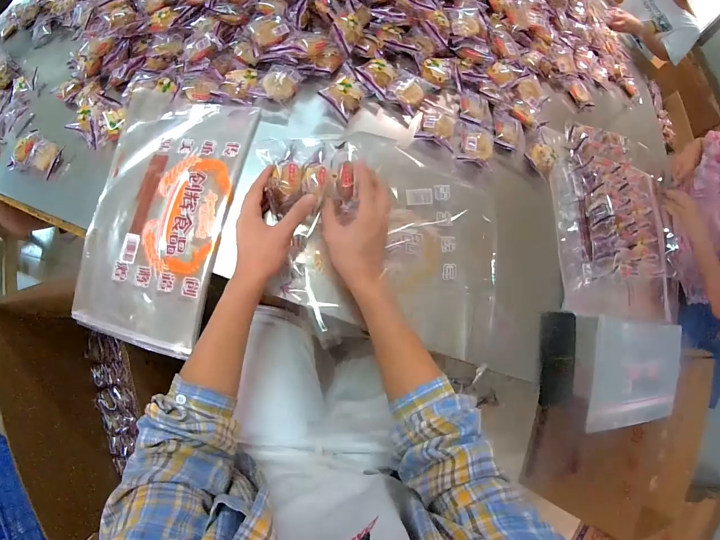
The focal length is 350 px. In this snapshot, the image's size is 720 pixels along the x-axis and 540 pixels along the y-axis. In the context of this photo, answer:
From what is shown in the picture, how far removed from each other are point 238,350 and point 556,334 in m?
0.512

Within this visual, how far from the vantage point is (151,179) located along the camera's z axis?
0.462 meters

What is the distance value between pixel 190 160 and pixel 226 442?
0.414 meters

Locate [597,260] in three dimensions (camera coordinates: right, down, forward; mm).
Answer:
(478, -25, 576)

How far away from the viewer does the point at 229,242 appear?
478 millimetres

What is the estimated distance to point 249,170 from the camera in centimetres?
49.3

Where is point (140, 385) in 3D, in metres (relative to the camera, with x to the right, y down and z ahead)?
(-0.595, 0.314, 0.770)

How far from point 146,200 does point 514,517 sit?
611mm

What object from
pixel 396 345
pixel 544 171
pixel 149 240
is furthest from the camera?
pixel 544 171

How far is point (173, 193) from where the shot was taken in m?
0.462

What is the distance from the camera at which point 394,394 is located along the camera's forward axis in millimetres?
393

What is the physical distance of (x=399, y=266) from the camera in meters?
0.520

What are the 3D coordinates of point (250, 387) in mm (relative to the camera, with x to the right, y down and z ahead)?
(-169, 184, 502)

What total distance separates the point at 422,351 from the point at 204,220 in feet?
1.137

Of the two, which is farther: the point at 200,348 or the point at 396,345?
the point at 396,345

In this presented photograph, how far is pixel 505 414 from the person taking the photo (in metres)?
1.298

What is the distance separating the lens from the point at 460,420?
336mm

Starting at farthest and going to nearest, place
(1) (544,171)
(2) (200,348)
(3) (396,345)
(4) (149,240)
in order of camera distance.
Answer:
(1) (544,171) → (4) (149,240) → (3) (396,345) → (2) (200,348)

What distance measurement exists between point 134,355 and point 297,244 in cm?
66.7

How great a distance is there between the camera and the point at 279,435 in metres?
0.463

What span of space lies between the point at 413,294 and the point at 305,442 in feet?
0.899

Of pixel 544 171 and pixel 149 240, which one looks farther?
pixel 544 171
